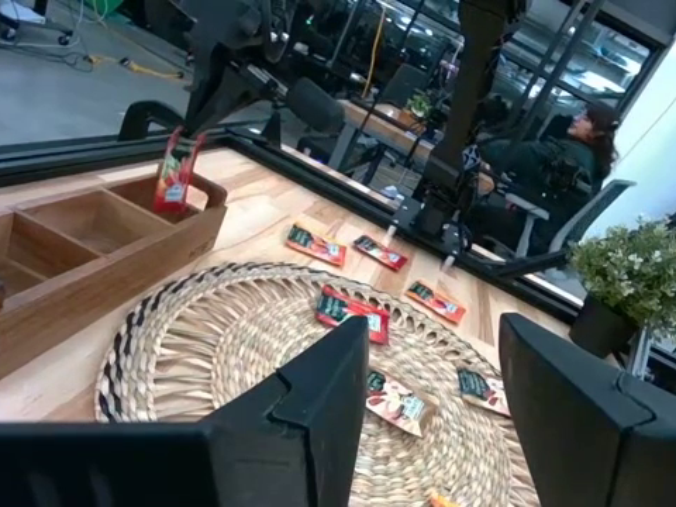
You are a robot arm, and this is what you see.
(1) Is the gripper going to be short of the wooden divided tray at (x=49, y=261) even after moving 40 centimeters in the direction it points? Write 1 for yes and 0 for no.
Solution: 0
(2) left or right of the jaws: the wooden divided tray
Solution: Hmm, left.
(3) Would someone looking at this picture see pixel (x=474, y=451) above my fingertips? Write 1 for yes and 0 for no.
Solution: 0.
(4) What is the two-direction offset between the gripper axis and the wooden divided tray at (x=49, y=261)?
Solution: You'd move 25.4 centimeters left and 5.5 centimeters down.
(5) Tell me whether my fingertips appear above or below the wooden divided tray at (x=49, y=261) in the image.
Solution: The fingertips appear below the wooden divided tray at (x=49, y=261) in the image.
